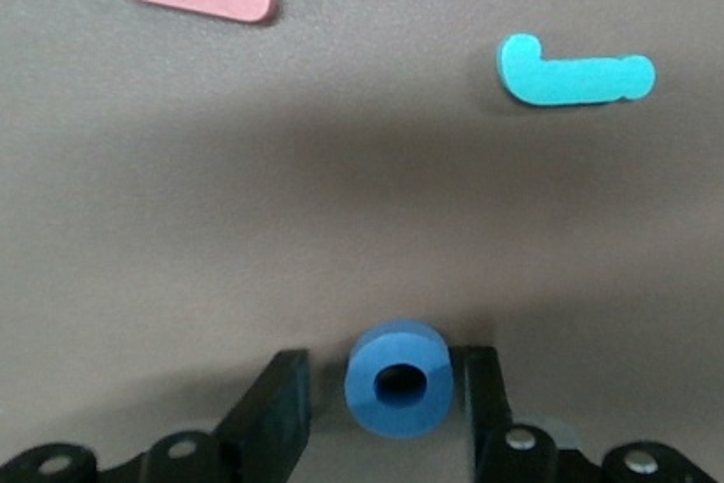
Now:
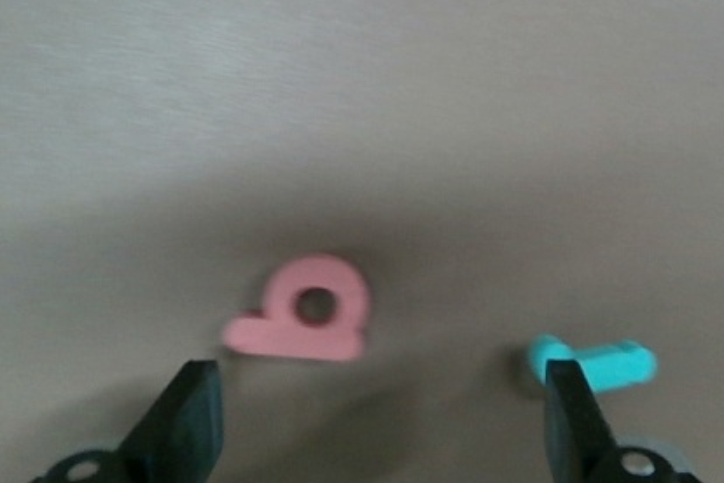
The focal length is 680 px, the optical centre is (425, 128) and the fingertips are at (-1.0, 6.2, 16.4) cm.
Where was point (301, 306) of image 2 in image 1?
out of view
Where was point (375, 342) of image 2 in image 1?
[292, 3]
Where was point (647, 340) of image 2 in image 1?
[654, 60]
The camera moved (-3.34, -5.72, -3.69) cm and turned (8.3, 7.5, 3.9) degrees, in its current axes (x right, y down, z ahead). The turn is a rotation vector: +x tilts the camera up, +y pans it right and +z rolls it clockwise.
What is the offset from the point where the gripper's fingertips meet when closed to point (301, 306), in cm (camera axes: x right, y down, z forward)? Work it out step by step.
In image 1: out of view, so can't triangulate
Depth by eye ≈ 17.5 cm
Right of the camera = (x − centre x) × depth ÷ focal length = (301 − 425) × 17.5 ÷ 680 = -3.2 cm
Down from the camera = (y − centre y) × depth ÷ focal length = (306 − 128) × 17.5 ÷ 680 = 4.6 cm
From the fingertips = (right, down, depth) − fingertips = (-3.2, 4.6, 17.5) − (-1.0, 6.2, 16.4) = (-2.2, -1.6, 1.1) cm
Between the fingers? maybe
